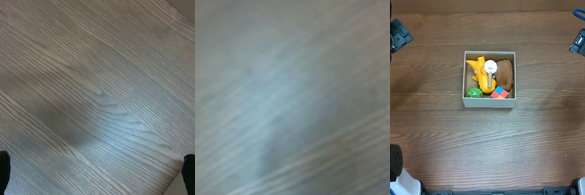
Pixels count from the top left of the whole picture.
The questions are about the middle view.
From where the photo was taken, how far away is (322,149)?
0.34 metres

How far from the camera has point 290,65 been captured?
35.1cm

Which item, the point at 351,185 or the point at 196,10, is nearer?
the point at 351,185

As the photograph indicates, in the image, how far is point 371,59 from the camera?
0.35m

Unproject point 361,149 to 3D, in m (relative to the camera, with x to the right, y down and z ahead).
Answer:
(0.078, 0.061, 0.341)

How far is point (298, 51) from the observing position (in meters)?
0.35

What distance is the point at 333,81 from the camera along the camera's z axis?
0.35 meters

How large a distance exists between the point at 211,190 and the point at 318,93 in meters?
0.18

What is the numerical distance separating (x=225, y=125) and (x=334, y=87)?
0.455 feet

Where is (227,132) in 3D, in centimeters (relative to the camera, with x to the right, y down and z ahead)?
(-8.0, 4.2, 34.3)

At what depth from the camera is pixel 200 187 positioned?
1.103ft

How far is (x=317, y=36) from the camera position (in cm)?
35.4

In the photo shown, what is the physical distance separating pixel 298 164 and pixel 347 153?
0.06 m

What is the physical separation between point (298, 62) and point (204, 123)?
0.450 ft

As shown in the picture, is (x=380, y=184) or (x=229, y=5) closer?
(x=380, y=184)

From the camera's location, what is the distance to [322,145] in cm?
34.1

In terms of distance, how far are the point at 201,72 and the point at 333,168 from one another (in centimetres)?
19.8

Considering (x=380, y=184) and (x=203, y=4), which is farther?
(x=203, y=4)

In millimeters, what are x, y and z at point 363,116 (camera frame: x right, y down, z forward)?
(81, 23, 345)

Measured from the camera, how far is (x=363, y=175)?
33.8cm

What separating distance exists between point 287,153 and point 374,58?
0.15 m
